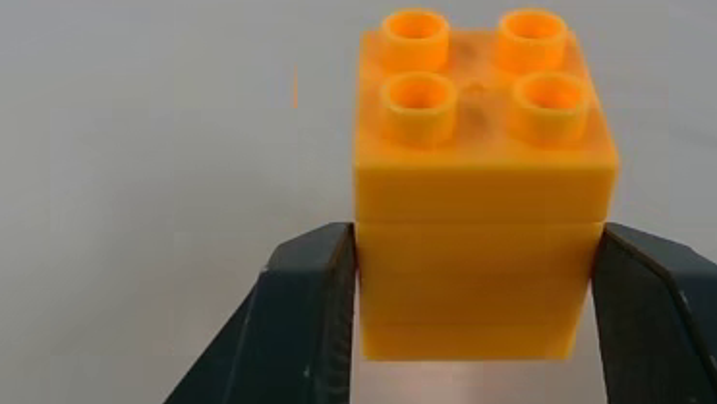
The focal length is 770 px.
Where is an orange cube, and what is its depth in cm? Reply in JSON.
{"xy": [484, 151], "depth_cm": 8.9}
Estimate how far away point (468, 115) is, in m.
0.094
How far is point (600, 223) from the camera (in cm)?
9.4
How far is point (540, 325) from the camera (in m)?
0.105
